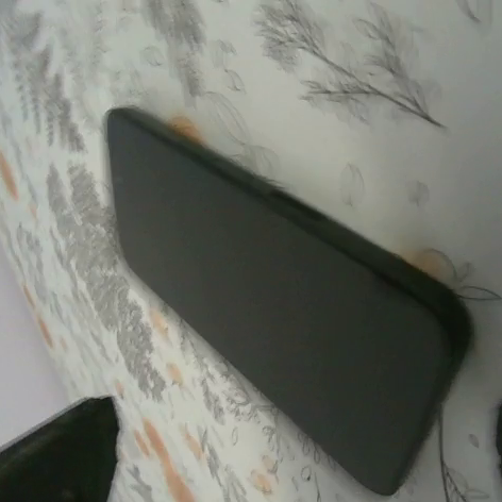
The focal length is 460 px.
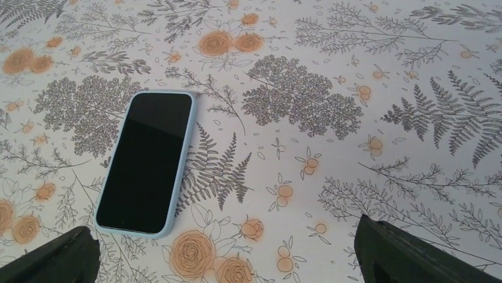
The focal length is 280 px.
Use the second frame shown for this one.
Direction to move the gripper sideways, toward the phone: left.
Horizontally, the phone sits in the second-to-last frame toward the right.
